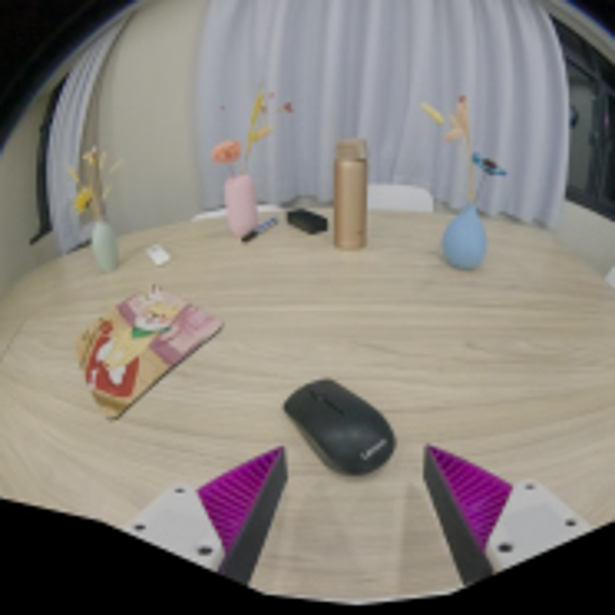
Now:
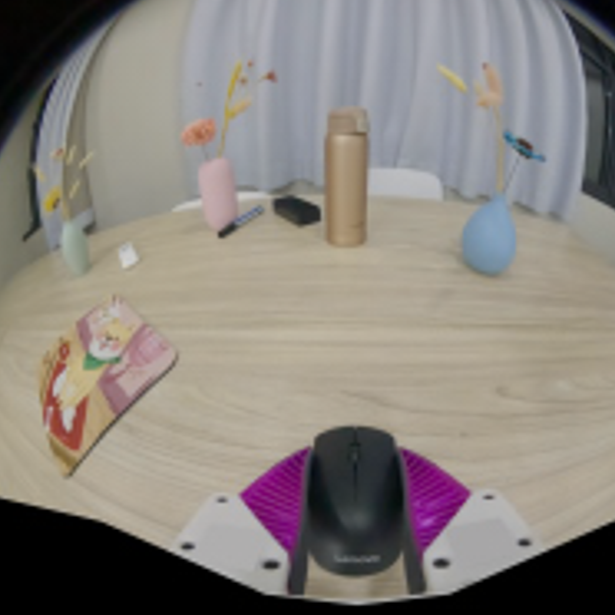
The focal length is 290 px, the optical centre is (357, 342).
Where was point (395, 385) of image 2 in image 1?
[389, 339]
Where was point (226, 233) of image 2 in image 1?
[248, 238]
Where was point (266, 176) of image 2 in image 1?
[274, 191]
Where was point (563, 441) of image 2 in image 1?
[523, 381]
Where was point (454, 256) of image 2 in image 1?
[437, 256]
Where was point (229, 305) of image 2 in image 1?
[261, 291]
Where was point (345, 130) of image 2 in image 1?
[350, 157]
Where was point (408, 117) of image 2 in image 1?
[401, 137]
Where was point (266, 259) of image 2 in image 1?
[286, 259]
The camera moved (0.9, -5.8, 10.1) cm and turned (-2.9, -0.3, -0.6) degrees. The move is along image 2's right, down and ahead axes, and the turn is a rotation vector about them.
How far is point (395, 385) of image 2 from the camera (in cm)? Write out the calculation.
Same point in image 1: (389, 339)
Lens distortion: small
Corrected for the turn = (389, 339) rotated by (2.9, 0.3, 0.6) degrees = (391, 325)
Disparity in y = 325 - 385 = -60 px
Pixels from centre = 325 - 342 = -17 px
Depth = (focal length · move down - pixels from centre · move ahead) / disparity = (290 · (-5.8) - (-17) · 10.1) / (-60) = (-1682 - (-171.7)) / (-60) = -1510.3 / (-60) = 25.2 cm
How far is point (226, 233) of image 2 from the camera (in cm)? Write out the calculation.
Same point in image 1: (248, 238)
Lens distortion: too large to triangulate
Estimated depth ≈ 46.5 cm
